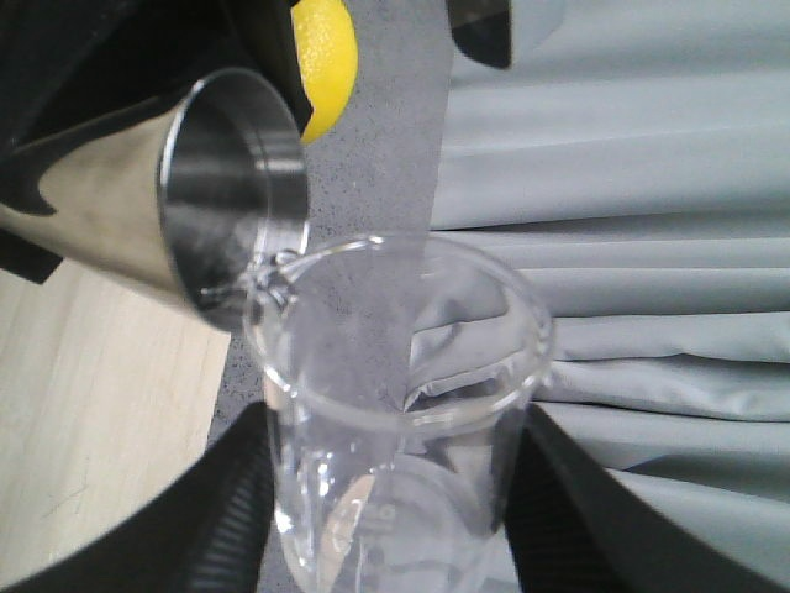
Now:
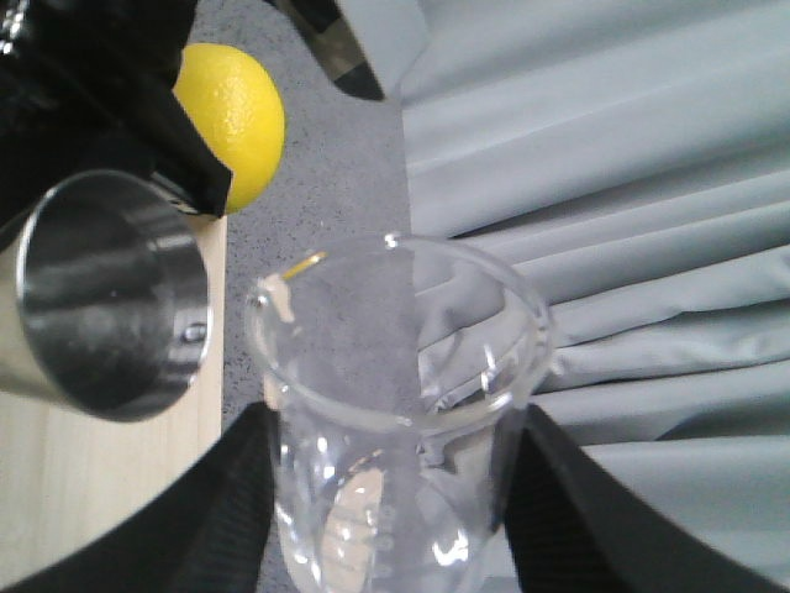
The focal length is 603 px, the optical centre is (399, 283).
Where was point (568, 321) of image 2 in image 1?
[567, 337]
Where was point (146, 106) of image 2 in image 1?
[261, 17]
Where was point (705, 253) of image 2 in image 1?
[716, 302]
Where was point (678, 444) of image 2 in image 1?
[647, 479]
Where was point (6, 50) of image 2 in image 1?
out of view
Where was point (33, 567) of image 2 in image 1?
[25, 455]
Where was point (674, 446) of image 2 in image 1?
[642, 479]
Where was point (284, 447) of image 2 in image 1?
moved
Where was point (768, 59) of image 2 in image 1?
out of view
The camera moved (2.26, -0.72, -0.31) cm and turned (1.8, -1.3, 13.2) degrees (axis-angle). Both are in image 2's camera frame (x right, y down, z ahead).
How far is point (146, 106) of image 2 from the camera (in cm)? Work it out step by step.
Match in image 1: (261, 17)
Lens distortion: small
Without the rotation = (261, 17) rotated by (-1.8, 1.3, -13.2) degrees = (223, 77)
Shift in x = 223 - 146 = 77 px
Pixels from centre = 223 - 399 = -176 px
Depth = (focal length · move right - pixels from centre · move ahead) / shift = (603 · 2.26 - (-176) · (-0.31)) / 77 = (1362.78 - 54.56) / 77 = 1308.22 / 77 = 17.0 cm
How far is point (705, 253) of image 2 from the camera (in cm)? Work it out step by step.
Match in image 1: (716, 302)
Lens distortion: small
Without the rotation = (716, 302) rotated by (-1.8, 1.3, -13.2) degrees = (732, 246)
Shift in x = 732 - 705 = 27 px
Pixels from centre = 732 - 399 = 333 px
Depth = (focal length · move right - pixels from centre · move ahead) / shift = (603 · 2.26 - 333 · (-0.31)) / 27 = (1362.78 - (-103.23)) / 27 = 1466.01 / 27 = 54.3 cm
